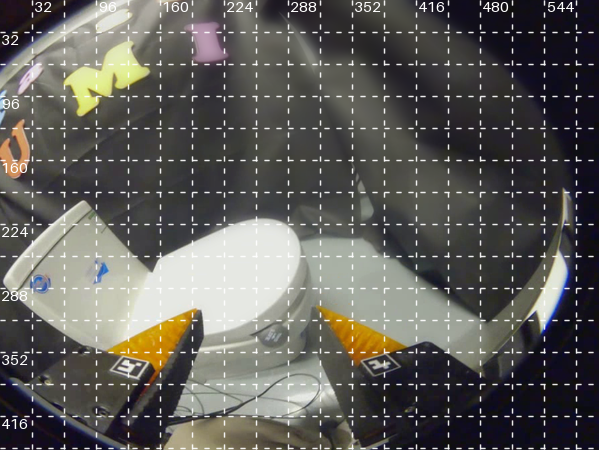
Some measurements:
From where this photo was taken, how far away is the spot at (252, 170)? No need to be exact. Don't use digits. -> one hundred six centimetres
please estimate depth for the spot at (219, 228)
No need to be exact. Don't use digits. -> one hundred fifteen centimetres
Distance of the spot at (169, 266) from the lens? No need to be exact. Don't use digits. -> fifty-one centimetres
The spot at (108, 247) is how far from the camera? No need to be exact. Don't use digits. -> forty-three centimetres
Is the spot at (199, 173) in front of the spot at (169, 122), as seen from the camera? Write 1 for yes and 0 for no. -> 0
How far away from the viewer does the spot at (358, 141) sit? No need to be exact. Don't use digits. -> sixty-nine centimetres
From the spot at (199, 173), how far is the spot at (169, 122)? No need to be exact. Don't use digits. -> thirty-three centimetres
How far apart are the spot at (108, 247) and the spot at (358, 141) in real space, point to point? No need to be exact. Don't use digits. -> ninety-one centimetres
